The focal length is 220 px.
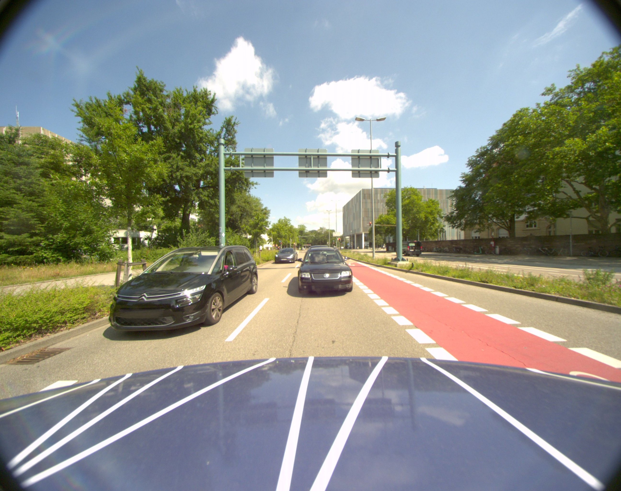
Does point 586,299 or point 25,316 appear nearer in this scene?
point 25,316

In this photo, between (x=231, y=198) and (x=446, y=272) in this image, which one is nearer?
(x=446, y=272)

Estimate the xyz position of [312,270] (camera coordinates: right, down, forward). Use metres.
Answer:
(0.02, 0.66, 6.37)

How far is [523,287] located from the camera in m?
5.91

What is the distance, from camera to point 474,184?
28.9m

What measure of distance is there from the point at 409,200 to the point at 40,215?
54848mm

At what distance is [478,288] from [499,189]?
85.2 feet

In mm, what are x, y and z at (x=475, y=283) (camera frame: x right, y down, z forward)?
(5558, 1196, 7408)

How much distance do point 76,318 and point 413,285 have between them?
30.8ft

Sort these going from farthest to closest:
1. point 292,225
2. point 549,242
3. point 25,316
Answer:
point 292,225, point 549,242, point 25,316

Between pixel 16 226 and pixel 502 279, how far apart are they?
23.1m

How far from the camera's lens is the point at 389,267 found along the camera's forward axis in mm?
13342

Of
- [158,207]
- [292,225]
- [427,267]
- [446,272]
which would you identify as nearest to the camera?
[158,207]

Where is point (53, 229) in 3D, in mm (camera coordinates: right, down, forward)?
(-14488, -1056, 12251)

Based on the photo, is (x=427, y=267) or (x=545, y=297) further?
(x=427, y=267)

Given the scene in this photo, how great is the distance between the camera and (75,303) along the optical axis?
4600 millimetres

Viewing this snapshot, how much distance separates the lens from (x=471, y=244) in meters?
33.4

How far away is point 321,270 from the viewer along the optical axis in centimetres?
635

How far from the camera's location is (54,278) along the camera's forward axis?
9601mm

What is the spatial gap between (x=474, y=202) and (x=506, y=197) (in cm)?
316

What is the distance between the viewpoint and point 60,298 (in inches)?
184

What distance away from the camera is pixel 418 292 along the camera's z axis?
720 centimetres

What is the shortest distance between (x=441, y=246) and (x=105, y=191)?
44.5 meters
